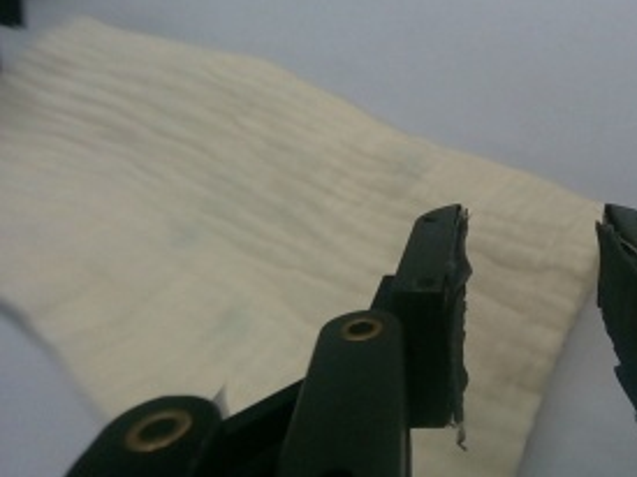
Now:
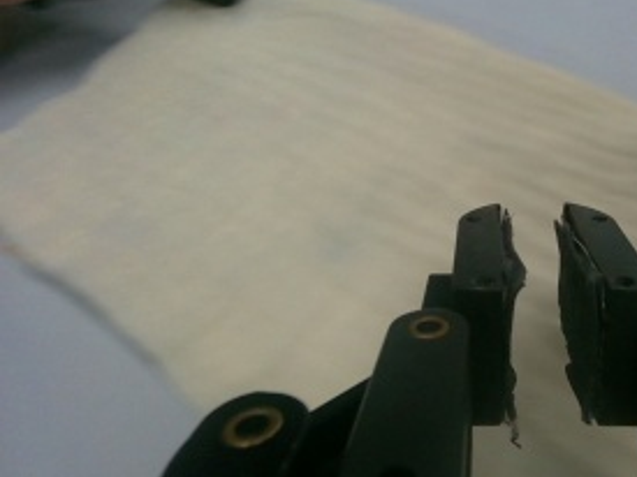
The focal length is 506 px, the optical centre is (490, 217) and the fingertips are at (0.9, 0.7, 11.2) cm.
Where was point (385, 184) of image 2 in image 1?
[219, 188]
